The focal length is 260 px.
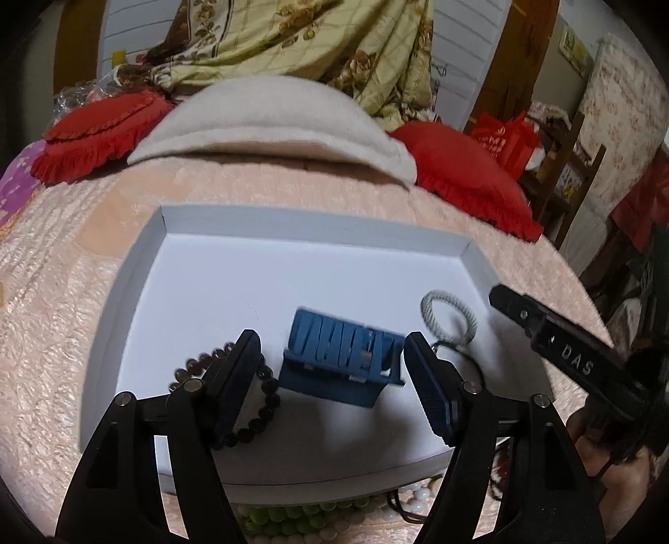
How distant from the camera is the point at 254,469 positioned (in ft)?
0.356

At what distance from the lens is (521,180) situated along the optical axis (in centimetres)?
85.2

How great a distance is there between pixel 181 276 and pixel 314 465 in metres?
0.166

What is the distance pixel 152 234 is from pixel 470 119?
138.1cm

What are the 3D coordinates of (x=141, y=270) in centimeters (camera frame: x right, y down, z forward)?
(-15.0, -0.3, 16.4)

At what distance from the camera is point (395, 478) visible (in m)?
0.105

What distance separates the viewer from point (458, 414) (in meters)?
0.065

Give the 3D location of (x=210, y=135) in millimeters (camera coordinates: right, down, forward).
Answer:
(-161, -186, 283)

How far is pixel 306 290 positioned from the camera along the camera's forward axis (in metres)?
0.203

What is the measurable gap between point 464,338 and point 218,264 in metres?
0.221

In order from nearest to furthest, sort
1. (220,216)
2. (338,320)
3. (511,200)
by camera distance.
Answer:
(338,320), (220,216), (511,200)

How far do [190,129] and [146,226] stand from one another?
0.197m

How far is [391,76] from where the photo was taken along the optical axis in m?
0.693

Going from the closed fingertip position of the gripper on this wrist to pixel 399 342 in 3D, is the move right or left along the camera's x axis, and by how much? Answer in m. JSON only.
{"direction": "right", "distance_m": 0.036}

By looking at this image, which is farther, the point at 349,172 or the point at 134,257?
the point at 349,172

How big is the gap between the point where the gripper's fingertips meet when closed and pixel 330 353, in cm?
1.2

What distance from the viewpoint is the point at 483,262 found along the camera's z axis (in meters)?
0.255

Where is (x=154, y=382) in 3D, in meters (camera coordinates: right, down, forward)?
(-0.111, 0.068, 0.124)

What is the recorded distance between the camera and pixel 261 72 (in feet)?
1.888

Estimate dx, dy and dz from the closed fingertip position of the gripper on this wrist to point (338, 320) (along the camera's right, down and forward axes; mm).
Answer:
(4, -11, 2)

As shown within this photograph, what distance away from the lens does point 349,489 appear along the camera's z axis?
96mm

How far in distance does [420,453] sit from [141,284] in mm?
236

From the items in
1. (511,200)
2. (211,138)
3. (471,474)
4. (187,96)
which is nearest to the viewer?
(471,474)

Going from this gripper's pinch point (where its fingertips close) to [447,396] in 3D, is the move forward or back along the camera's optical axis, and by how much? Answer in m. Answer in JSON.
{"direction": "back", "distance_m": 0.060}

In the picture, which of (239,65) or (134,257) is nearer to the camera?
(134,257)

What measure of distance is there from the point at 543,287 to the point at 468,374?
0.906ft

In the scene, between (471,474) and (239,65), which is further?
(239,65)
